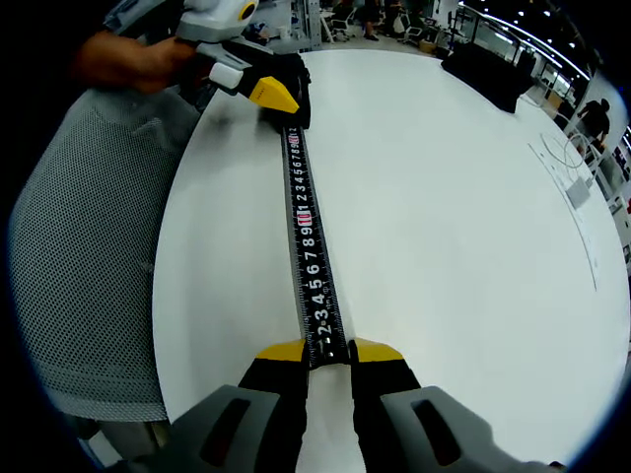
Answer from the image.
Can you tell if the surface at x=250, y=258 is closer to the camera than the surface at x=158, y=202?
(a) Yes
(b) No
a
The surface at x=193, y=124 and the black numbered blade at x=307, y=228: distance?
(a) 186 millimeters
(b) 310 millimeters
b
If I'm looking through this camera, how far away is the surface at x=300, y=344?
(a) 96 millimeters
(b) 58 millimeters
a
